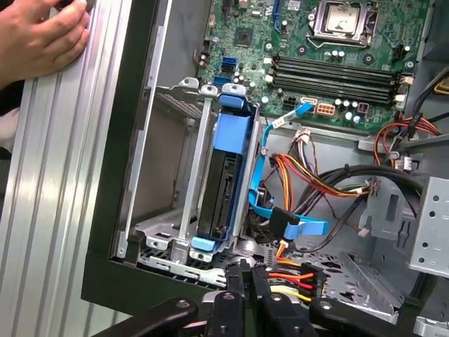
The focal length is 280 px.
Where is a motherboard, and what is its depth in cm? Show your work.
Location: (340, 56)
Edges: (198, 67), (414, 67)
Size in pixels = 414 - 198 = 216 px
Actual size: about 24.8 cm
Depth = focal length * actual size / size in pixels = 280 * 24.8 / 216 = 32.1 cm
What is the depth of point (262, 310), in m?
0.11
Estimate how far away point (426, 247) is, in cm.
17.5
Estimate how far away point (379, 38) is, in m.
0.31
